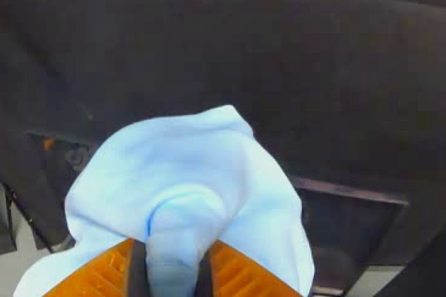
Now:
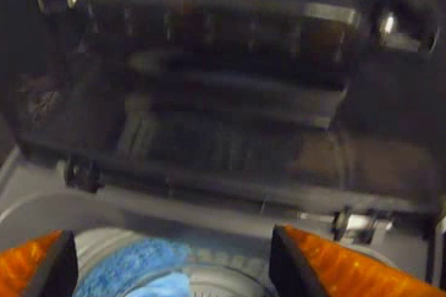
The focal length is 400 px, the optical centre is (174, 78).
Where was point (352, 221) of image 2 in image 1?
hidden
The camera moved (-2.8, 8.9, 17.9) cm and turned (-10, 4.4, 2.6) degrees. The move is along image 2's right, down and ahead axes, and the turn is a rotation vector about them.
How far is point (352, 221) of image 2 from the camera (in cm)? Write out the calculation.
Same point in image 1: hidden, so can't triangulate
Estimated depth ≈ 26.3 cm
